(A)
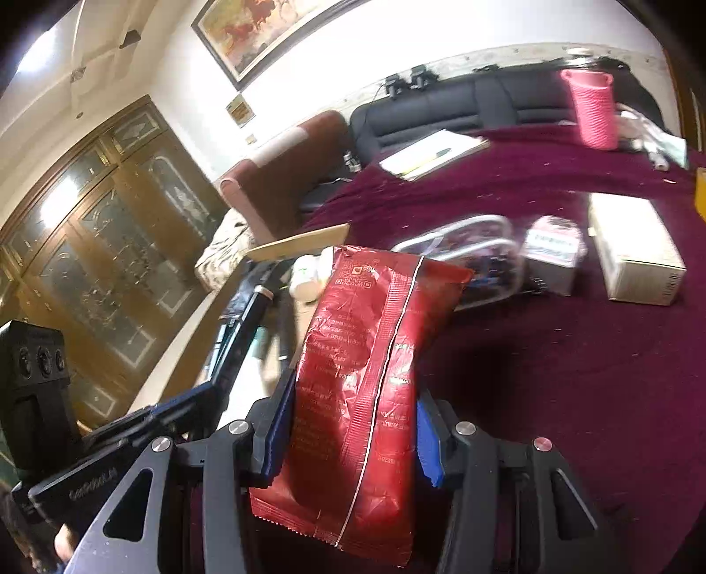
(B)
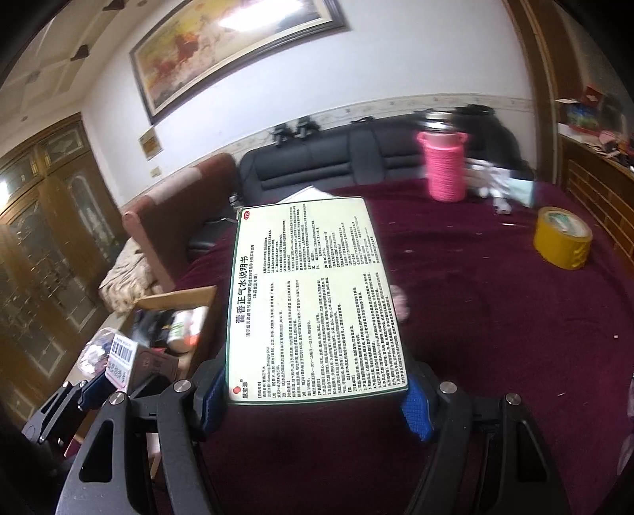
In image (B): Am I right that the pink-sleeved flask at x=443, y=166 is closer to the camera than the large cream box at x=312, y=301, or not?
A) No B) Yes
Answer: A) No
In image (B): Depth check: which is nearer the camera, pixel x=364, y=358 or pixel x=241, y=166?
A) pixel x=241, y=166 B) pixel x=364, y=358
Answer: B) pixel x=364, y=358
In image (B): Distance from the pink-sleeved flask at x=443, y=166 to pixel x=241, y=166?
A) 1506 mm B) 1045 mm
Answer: A) 1506 mm
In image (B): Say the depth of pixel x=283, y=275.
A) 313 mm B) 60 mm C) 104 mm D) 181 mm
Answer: C) 104 mm
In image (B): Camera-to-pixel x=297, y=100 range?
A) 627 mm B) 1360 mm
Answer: B) 1360 mm
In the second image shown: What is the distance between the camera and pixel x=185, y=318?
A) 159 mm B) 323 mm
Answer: B) 323 mm
